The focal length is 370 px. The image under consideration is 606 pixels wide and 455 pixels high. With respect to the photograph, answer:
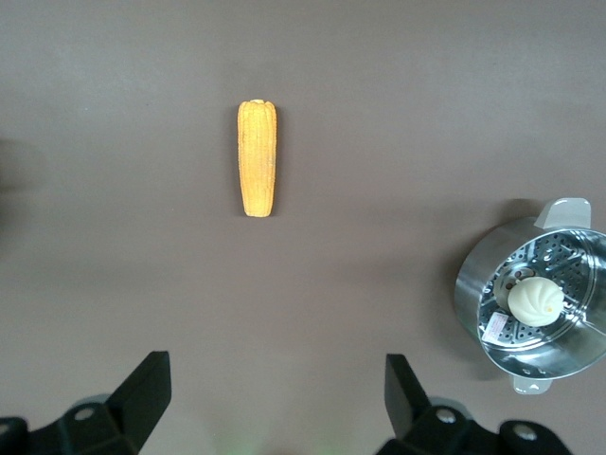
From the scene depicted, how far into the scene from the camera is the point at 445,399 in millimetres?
645

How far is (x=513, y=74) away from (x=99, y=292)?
686mm

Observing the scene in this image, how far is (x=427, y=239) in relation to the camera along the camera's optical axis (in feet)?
1.85

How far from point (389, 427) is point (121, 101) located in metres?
0.69

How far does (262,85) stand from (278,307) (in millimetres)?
331

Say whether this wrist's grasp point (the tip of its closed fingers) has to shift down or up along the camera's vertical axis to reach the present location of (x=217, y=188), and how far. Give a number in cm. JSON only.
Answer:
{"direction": "up", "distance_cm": 11.8}

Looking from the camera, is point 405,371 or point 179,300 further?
point 179,300

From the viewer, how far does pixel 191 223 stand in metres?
0.54

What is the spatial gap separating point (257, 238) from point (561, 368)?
0.51 metres

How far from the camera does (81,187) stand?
517 millimetres

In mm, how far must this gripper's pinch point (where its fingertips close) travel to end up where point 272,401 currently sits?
524

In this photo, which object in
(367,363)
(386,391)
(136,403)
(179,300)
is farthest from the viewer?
(367,363)

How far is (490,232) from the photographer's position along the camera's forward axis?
566 mm

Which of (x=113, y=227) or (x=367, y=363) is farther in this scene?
(x=367, y=363)

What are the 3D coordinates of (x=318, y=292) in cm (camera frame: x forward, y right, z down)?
(57.9, 2.1, 10.0)

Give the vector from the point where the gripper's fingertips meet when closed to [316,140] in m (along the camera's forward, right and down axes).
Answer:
(0.353, 0.027, -0.184)

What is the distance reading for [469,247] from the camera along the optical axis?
0.57 meters

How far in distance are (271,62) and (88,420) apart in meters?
0.47

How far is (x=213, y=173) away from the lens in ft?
1.71

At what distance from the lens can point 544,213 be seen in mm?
497

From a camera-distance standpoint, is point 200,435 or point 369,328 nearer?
point 369,328

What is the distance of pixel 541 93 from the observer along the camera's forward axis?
51.6cm

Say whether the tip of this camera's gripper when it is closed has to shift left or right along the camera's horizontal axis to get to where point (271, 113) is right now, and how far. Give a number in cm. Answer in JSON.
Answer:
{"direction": "left", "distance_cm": 3.3}

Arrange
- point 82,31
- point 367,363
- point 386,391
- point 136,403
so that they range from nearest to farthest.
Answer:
point 136,403
point 386,391
point 82,31
point 367,363

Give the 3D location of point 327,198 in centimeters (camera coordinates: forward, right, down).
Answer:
(54.0, 3.2, -4.5)

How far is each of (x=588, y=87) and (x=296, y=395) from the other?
65.2cm

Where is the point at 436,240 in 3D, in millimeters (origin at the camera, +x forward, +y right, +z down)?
(566, 202, 17)
